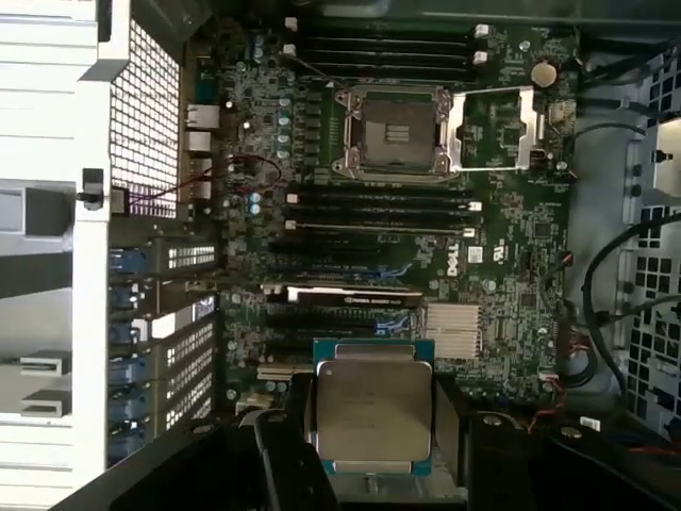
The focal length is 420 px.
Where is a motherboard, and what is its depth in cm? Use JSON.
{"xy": [394, 154], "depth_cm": 33.9}
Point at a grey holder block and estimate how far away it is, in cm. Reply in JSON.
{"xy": [44, 404], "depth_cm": 35.3}
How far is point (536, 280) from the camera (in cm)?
34.7
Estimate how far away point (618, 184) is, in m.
0.356
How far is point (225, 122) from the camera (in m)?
0.329
